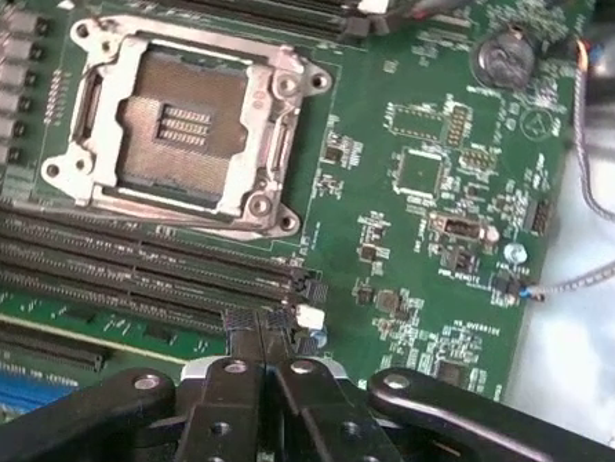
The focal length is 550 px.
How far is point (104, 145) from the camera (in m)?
0.209
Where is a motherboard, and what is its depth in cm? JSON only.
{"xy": [113, 109], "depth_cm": 20.9}
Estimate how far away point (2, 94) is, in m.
0.210
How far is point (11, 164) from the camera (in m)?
0.216
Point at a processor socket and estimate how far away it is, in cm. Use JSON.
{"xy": [186, 112], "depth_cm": 21.1}
